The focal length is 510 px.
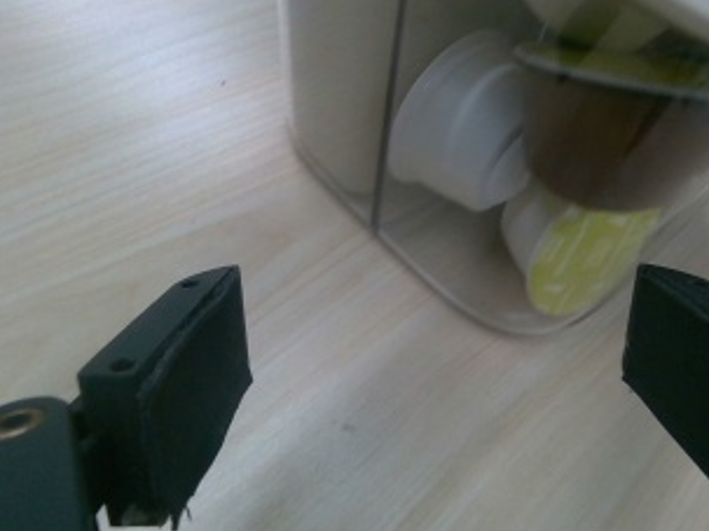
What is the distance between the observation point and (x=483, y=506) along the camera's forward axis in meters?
0.14

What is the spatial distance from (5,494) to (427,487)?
0.357 ft

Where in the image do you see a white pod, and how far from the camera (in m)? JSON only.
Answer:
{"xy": [464, 134], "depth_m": 0.136}

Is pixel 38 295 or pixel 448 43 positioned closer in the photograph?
pixel 448 43

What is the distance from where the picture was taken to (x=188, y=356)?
0.255ft

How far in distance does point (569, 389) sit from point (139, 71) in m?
0.22

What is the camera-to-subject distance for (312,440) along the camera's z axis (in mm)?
145

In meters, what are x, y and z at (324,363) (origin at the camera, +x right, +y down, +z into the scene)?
(-0.009, 0.030, 0.159)

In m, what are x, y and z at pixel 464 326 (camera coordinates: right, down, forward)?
(0.037, 0.021, 0.170)

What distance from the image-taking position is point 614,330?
17.4cm

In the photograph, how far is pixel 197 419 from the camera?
0.08m

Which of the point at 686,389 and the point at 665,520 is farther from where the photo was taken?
the point at 665,520

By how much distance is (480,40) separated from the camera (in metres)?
0.13

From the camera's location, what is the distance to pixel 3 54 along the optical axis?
0.754ft

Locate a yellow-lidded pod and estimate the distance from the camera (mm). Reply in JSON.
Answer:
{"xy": [579, 230], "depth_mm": 144}

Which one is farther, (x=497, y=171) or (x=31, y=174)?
(x=31, y=174)

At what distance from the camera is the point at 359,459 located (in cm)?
14.3

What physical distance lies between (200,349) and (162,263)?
0.10 meters
